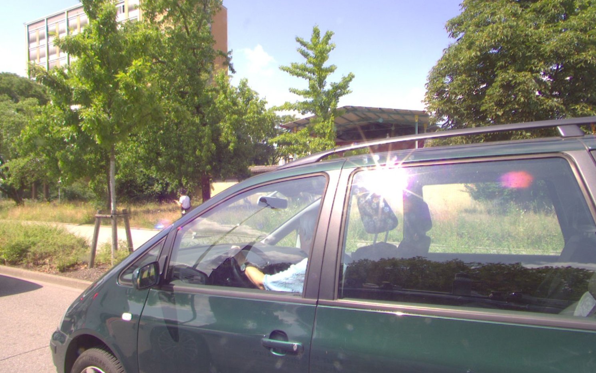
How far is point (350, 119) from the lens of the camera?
48.5 metres

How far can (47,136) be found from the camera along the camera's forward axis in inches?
697

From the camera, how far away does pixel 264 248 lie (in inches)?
137

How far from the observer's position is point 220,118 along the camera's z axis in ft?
64.6

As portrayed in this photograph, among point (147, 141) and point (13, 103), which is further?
point (13, 103)

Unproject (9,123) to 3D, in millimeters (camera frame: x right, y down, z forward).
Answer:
(-19591, -4117, 25981)

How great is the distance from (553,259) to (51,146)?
818 inches

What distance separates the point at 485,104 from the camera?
44.8ft

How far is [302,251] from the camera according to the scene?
11.2 ft

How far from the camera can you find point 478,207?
4.70 feet

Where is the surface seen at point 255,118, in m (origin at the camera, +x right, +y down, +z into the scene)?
(-1.90, -2.94, 17.59)

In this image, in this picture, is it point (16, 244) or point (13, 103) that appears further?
point (13, 103)

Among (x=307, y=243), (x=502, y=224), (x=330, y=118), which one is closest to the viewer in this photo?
(x=502, y=224)

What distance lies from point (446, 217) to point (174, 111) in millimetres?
8218

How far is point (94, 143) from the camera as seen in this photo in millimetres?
7547

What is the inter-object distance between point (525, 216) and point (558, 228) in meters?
0.13

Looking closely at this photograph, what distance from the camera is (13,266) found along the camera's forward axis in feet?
27.6

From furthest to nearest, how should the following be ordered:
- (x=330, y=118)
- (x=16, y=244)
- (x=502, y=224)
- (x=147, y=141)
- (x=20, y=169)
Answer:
(x=20, y=169)
(x=147, y=141)
(x=330, y=118)
(x=16, y=244)
(x=502, y=224)

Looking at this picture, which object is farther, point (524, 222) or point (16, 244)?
point (16, 244)

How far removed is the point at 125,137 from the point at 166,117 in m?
0.92

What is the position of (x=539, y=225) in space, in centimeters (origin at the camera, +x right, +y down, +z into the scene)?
(90, 14, 150)

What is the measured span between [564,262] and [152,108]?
7683 mm

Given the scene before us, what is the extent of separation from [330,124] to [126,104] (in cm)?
1038
